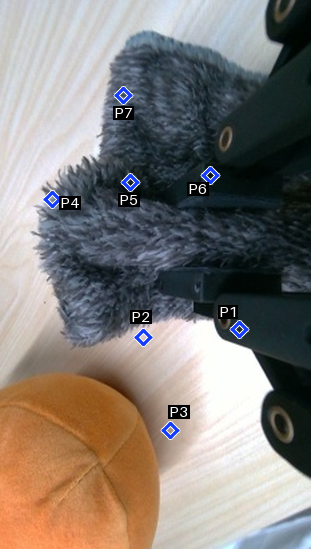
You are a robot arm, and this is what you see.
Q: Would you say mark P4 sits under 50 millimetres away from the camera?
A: Nope
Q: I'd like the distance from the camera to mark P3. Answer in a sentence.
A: Seen from the camera, mark P3 lies at a depth of 192 millimetres.
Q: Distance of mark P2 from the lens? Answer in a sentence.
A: Along the camera's viewing axis, mark P2 is 185 millimetres out.
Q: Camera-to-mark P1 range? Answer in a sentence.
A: Mark P1 is at a depth of 62 millimetres.
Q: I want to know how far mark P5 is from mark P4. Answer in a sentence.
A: The distance of mark P5 from mark P4 is about 23 millimetres.
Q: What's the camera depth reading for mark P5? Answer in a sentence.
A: In this image, the depth of mark P5 is roughly 87 millimetres.
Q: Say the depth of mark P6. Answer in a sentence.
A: Mark P6 sits 70 millimetres from the camera.
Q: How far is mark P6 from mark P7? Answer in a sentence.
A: The actual distance between mark P6 and mark P7 is close to 44 millimetres.
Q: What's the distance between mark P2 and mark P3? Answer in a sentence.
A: From mark P2 to mark P3 it is 66 millimetres.
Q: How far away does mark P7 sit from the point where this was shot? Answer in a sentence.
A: In this image, the depth of mark P7 is roughly 90 millimetres.
